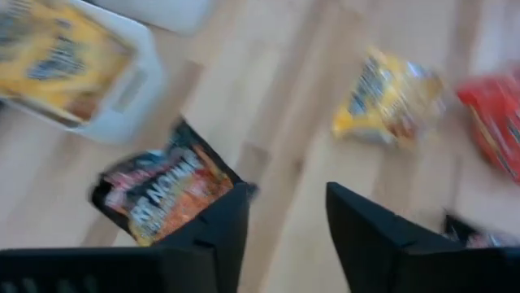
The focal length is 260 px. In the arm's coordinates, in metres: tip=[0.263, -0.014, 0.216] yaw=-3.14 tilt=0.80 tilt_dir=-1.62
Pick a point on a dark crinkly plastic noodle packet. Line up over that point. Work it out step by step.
Dark crinkly plastic noodle packet: pixel (161, 194)
Going straight down, the gripper lands at: (263, 246)
Offset right in the picture ≈ -0.104 m
Offset up in the picture ≈ 0.043 m
Picture right, in the arm's axes = (cos(yaw), sin(yaw)) = (cos(-3.14), sin(-3.14)) = (-1.000, -0.002)
Picture up, in the arm's axes = (-sin(yaw), cos(yaw)) = (0.002, -1.000)
Move = offset right · picture right + offset up · picture up = -0.104 · (-1.000, -0.002) + 0.043 · (0.002, -1.000) = (0.104, -0.043) m
Goal = tip + move = (0.263, -0.014) + (0.104, -0.043) = (0.367, -0.057) m
Length of the move = √(0.104² + (-0.043)²) = 0.113 m
Lined up already (within 0.02 m)? 0.113 ≥ 0.02, so no
